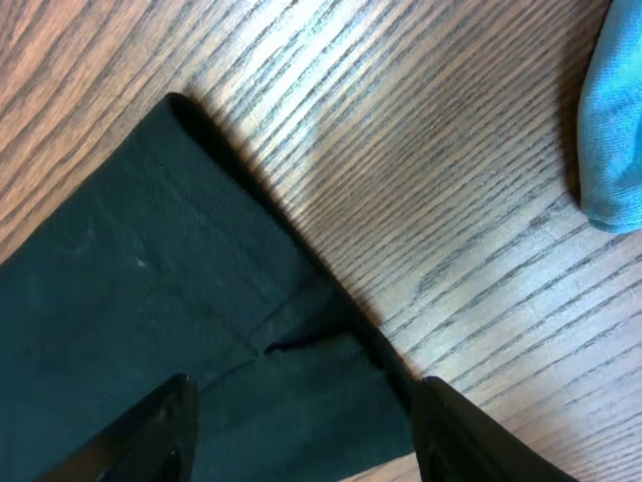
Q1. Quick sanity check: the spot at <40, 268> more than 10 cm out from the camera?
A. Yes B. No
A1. A

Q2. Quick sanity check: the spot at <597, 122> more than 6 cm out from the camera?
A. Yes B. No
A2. A

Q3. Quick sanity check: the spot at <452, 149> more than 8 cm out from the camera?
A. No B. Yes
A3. B

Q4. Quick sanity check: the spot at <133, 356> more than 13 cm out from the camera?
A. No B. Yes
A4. B

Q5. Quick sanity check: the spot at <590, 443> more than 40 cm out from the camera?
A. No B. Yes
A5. A

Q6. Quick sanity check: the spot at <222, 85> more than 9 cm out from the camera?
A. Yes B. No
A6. A

